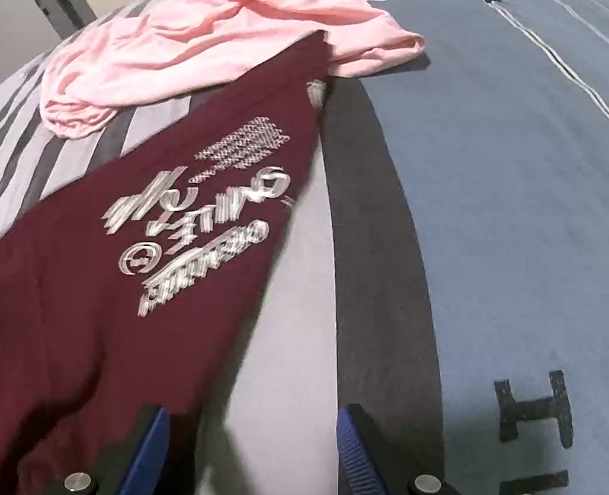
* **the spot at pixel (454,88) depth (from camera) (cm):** 25.1
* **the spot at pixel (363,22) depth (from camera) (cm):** 28.3
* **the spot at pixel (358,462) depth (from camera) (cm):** 8.8
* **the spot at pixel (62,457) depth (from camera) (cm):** 13.0
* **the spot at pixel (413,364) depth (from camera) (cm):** 14.2
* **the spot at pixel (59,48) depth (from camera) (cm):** 66.3
